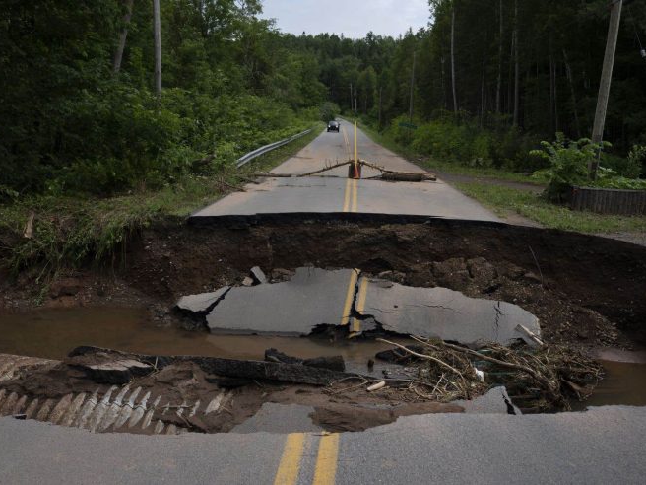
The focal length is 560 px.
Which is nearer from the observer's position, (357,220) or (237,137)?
(357,220)

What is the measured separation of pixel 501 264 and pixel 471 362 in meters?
3.59

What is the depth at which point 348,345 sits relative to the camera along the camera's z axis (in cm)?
768

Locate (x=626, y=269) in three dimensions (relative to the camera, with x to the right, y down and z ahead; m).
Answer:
(4.90, 0.44, 8.87)

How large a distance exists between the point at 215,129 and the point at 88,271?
12257 millimetres

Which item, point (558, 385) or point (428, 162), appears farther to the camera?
point (428, 162)

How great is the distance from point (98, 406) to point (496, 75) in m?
42.0

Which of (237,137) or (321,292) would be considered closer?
(321,292)

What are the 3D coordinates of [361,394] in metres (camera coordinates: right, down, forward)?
(0.38, 1.47, 5.35)

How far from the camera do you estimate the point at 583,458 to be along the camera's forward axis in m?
3.85

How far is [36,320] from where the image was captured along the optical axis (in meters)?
8.45

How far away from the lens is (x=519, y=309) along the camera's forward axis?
8244 millimetres

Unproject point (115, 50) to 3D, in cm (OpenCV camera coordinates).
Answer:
(-819, -757, 2218)

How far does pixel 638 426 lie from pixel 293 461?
2929mm

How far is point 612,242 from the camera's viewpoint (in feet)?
30.5

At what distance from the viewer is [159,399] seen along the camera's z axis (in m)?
4.87

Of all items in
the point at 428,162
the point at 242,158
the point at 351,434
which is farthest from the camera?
the point at 428,162

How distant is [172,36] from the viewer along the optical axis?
3166cm

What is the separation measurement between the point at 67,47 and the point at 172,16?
19.9m

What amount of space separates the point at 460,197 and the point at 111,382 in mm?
11105

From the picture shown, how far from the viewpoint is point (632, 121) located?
68.4 feet

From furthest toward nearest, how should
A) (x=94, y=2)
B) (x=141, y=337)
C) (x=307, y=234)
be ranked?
(x=94, y=2) > (x=307, y=234) > (x=141, y=337)

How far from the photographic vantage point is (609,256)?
9.11 meters
